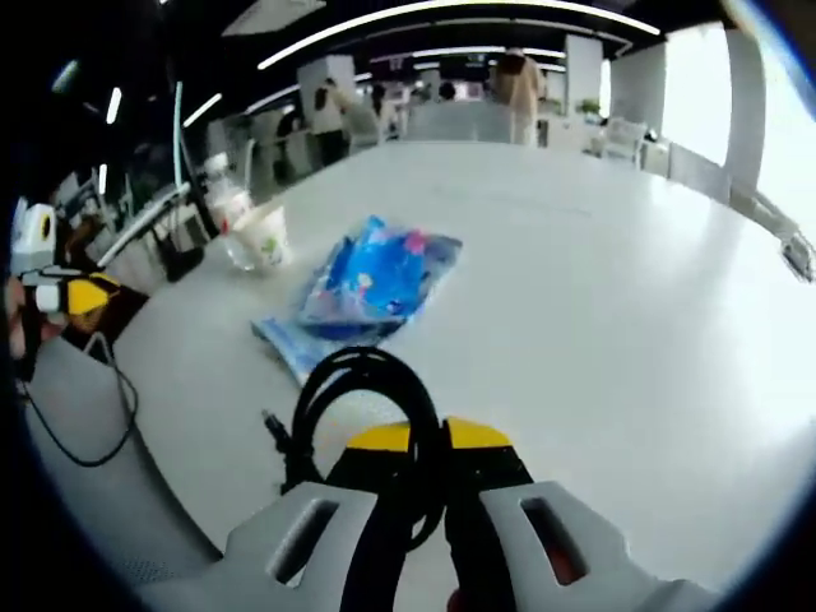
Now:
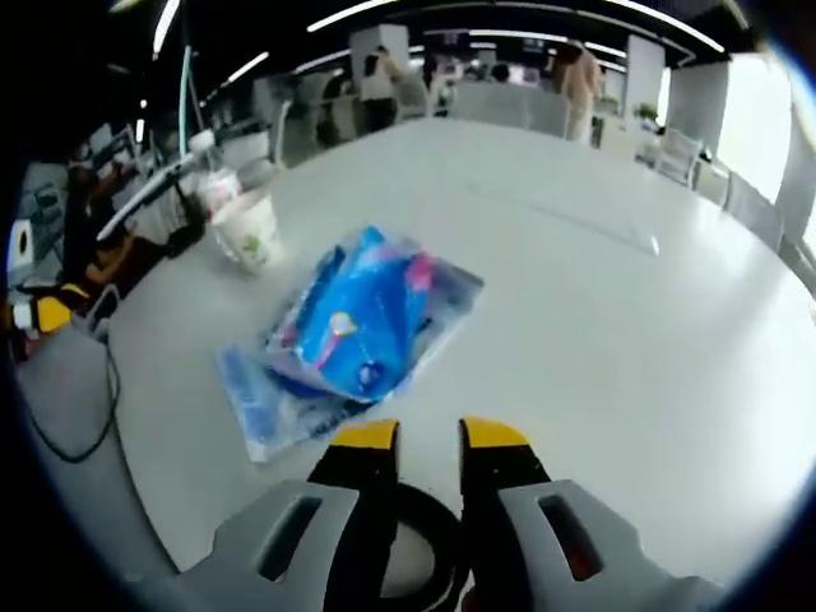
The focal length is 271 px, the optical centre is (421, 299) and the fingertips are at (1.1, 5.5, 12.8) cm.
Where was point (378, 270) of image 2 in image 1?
[384, 244]
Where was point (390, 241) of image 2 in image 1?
[388, 225]
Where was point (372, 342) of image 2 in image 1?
[390, 288]
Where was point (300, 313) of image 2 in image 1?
[328, 279]
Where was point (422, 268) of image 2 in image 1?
[417, 240]
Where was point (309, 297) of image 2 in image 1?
[333, 269]
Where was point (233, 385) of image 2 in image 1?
[281, 339]
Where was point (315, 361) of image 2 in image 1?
[351, 304]
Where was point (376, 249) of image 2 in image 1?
[379, 231]
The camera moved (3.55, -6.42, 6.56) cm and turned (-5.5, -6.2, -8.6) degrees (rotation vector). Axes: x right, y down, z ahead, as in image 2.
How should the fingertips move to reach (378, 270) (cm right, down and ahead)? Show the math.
In image 1: (384, 244)
Lens distortion: small
With the camera's turn undone = (384, 244) rotated by (5.5, 6.2, 8.6) degrees = (424, 214)
Disparity in y = 214 − 270 = -56 px
Pixels from centre = 214 − 299 = -85 px
Depth = (focal length × move down − pixels from centre × move ahead) ÷ disparity = (271 × (-6.42) − (-85) × 6.56) ÷ (-56) = (-1739.82 − (-557.6)) ÷ (-56) = -1182.22 ÷ (-56) = 21.1 cm
Right of the camera = (x − centre x) × depth ÷ focal length = (378 − 421) × 21.1 ÷ 271 = -3.3 cm
Down from the camera = (y − centre y) × depth ÷ focal length = (270 − 299) × 21.1 ÷ 271 = -2.3 cm
From the fingertips = (right, down, depth) − fingertips = (-3.3, -2.3, 21.1) − (1.1, 5.5, 12.8) = (-4.4, -7.8, 8.3) cm
Between the fingers? no
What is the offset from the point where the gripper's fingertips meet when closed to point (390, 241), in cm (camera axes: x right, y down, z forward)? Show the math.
In image 1: (388, 225)
Lens distortion: small
With the camera's turn undone = (388, 225) rotated by (5.5, 6.2, 8.6) degrees = (431, 195)
Disparity in y = 195 − 241 = -46 px
Pixels from centre = 195 − 299 = -104 px
Depth = (focal length × move down − pixels from centre × move ahead) ÷ disparity = (271 × (-6.42) − (-104) × 6.56) ÷ (-46) = (-1739.82 − (-682.24)) ÷ (-46) = -1057.58 ÷ (-46) = 23.0 cm
Right of the camera = (x − centre x) × depth ÷ focal length = (390 − 421) × 23.0 ÷ 271 = -2.6 cm
Down from the camera = (y − centre y) × depth ÷ focal length = (241 − 299) × 23.0 ÷ 271 = -4.9 cm
From the fingertips = (right, down, depth) − fingertips = (-2.6, -4.9, 23.0) − (1.1, 5.5, 12.8) = (-3.7, -10.4, 10.2) cm
Between the fingers? no
